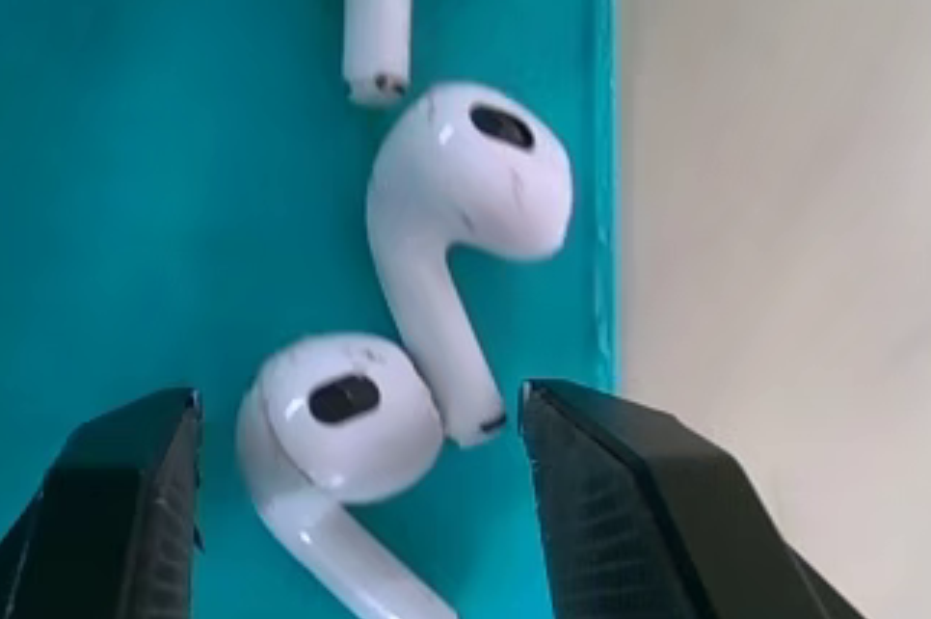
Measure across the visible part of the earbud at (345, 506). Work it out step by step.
Physical size ≈ 2.8 cm
Edge pixels: (329, 338), (356, 614)
Size in the image = √((356 − 329)² + (614 − 338)²) = 277 px
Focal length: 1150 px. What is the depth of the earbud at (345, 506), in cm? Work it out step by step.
Distance = focal length × physical size ÷ size in the image = 1150 × 2.8 ÷ 277 = 11.6 cm
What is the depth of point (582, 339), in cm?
13.0
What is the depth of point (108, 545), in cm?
7.0
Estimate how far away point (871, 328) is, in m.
0.145
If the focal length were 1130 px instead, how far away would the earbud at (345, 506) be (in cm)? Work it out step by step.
Distance = focal length × physical size ÷ size in the image = 1130 × 2.8 ÷ 277 = 11.4 cm
